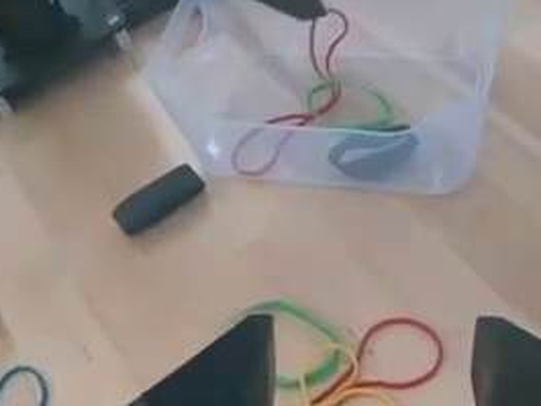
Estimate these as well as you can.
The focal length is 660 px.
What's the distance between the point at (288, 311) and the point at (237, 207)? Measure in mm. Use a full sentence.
The distance of the point at (288, 311) from the point at (237, 207) is about 85 mm.

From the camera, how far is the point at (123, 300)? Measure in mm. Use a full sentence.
From where the picture was taken, the point at (123, 300) is about 393 mm away.

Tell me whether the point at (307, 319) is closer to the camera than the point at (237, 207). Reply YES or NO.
YES

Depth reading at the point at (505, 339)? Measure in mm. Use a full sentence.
From the viewpoint of this photo, the point at (505, 339) is 94 mm away.

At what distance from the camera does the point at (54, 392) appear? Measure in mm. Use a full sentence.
In camera coordinates, the point at (54, 392) has a depth of 365 mm.

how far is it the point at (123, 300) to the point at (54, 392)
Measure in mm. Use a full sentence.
The straight-line distance between the point at (123, 300) and the point at (54, 392) is 64 mm.

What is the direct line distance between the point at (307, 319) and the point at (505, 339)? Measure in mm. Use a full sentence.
The Euclidean distance from the point at (307, 319) to the point at (505, 339) measures 271 mm.

